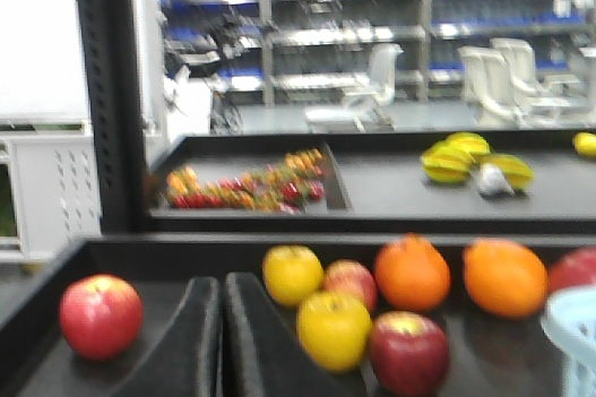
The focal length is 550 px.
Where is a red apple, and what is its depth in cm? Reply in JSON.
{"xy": [101, 307], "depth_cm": 63.4}
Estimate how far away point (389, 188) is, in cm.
130.3
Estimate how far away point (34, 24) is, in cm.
159.6
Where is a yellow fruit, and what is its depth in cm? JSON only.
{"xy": [334, 320], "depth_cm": 60.9}
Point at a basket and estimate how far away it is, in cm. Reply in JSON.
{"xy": [570, 314], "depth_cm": 44.2}
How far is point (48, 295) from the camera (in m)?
0.72
